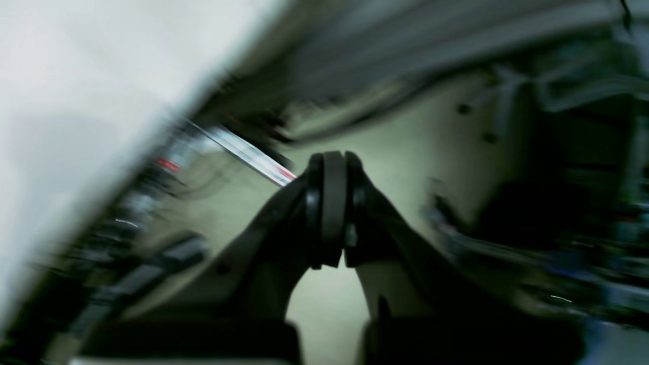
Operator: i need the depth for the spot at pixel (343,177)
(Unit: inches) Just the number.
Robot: 3.8
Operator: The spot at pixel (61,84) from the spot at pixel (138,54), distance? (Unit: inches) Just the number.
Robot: 1.7
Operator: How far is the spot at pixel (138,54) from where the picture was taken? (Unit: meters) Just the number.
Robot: 0.166
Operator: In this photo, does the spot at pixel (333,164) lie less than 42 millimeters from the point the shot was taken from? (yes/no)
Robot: no
